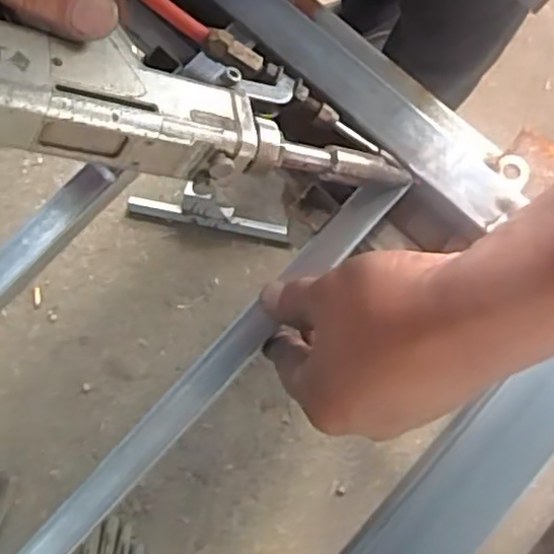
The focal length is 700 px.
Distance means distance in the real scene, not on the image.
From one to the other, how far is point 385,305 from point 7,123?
158 millimetres

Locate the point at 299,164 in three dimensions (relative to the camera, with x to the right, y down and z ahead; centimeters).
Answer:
(1.1, -5.5, 33.3)

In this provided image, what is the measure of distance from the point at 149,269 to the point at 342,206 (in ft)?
2.754

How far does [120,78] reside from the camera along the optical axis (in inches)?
10.68

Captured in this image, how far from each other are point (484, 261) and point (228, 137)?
115 millimetres

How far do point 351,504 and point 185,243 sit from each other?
1.618 ft

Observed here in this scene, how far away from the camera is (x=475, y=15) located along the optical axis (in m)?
0.870

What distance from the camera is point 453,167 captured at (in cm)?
37.5

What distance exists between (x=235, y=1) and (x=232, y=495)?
89.3 cm

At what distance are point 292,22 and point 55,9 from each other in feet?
0.550

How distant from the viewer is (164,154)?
28.5 cm

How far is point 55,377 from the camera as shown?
1.153 meters

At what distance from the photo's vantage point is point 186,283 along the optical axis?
3.813 feet

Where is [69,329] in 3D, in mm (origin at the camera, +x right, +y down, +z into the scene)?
(-341, 82, 1155)

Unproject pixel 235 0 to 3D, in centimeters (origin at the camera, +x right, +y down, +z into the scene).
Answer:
(-2.4, -16.1, 39.2)

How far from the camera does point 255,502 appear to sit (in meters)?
1.126

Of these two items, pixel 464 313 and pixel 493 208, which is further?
pixel 493 208

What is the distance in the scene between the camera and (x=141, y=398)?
1.149 m

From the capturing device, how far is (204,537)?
1.121 m
